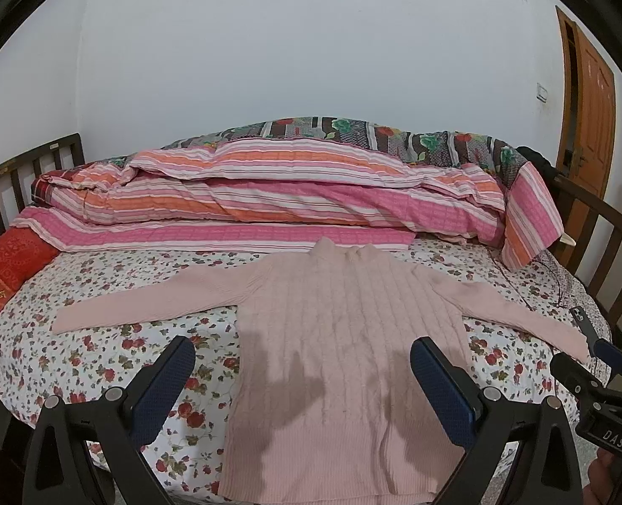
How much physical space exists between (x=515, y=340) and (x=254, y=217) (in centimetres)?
62.4

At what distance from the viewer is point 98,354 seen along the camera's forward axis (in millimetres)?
272

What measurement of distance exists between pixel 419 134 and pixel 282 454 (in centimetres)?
86.1

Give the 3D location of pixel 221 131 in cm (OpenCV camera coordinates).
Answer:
(-27.9, -38.4, 71.8)

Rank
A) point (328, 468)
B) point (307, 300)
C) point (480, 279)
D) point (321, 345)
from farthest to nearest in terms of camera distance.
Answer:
point (480, 279) → point (307, 300) → point (321, 345) → point (328, 468)

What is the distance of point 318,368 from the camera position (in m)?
0.310

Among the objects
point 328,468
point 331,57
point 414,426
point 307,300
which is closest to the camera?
point 328,468

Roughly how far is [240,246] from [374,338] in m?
0.360

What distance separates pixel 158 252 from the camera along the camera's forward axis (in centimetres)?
53.3

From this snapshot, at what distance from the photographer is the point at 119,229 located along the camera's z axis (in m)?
0.590

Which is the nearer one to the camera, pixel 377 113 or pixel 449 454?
pixel 449 454

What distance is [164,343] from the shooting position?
319mm

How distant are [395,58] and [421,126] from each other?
253 mm

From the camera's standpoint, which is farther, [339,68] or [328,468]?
[339,68]

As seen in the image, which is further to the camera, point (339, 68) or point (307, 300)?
point (339, 68)

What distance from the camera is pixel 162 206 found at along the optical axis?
0.586 meters

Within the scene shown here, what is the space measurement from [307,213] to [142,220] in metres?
0.460

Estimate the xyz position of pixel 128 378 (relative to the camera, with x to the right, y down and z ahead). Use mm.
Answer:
(-247, 169, 255)

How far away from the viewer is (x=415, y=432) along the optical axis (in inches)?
9.41

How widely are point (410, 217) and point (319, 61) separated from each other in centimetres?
56.1

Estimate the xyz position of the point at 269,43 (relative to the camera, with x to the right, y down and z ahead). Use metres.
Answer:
(-0.127, -0.680, 0.626)

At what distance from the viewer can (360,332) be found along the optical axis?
0.365m

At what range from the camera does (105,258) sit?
48.9cm
